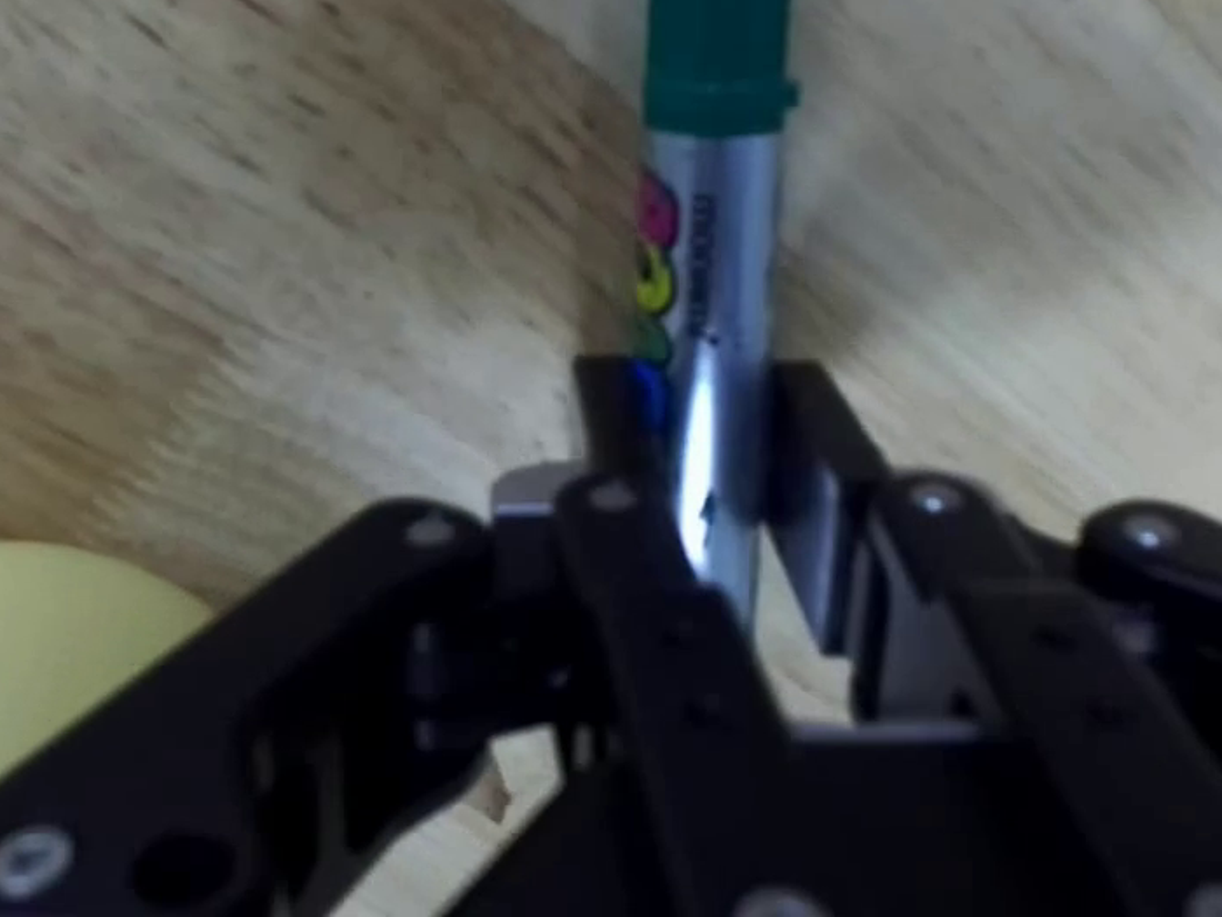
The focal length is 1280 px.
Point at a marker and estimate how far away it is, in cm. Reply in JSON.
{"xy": [721, 93], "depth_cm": 14.9}
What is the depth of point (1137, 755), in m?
0.084
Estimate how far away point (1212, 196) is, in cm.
16.9
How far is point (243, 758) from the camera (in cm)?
9.1
